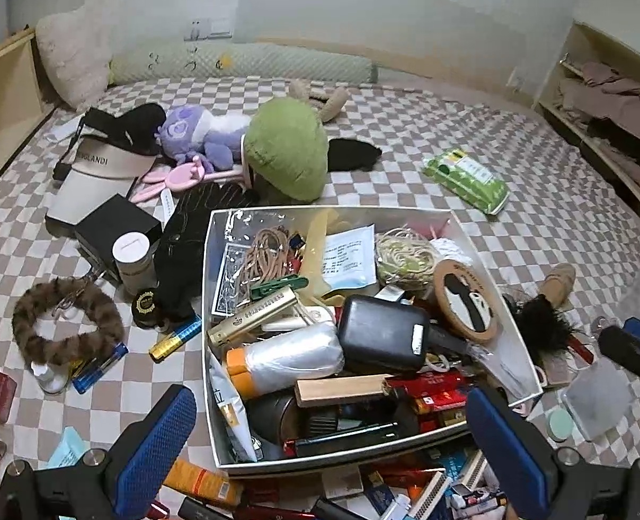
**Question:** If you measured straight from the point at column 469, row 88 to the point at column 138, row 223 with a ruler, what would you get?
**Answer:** about 136.0cm

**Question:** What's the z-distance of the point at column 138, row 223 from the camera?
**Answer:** about 40.9cm

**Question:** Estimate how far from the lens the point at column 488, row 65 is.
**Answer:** about 109.8cm

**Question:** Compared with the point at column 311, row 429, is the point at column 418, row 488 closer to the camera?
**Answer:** no

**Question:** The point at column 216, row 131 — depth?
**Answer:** about 55.1cm

